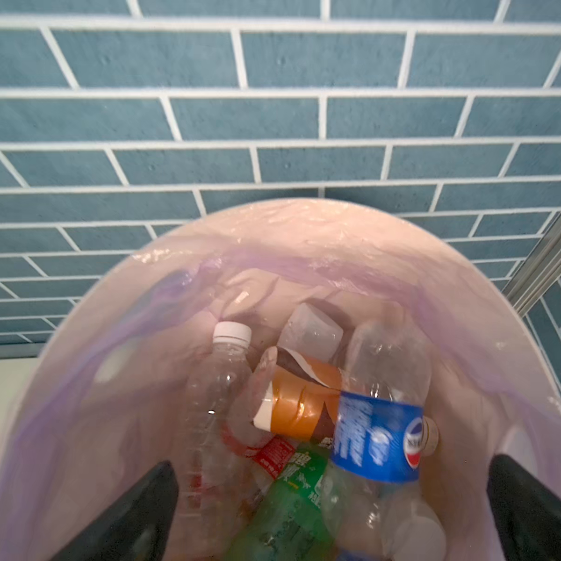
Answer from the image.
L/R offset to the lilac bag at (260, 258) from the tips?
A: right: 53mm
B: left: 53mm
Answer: B: left: 53mm
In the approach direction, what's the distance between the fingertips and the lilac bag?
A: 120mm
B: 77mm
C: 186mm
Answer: C: 186mm
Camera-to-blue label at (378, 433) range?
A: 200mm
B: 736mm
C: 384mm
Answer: A: 200mm
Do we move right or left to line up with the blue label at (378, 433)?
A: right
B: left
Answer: A: right
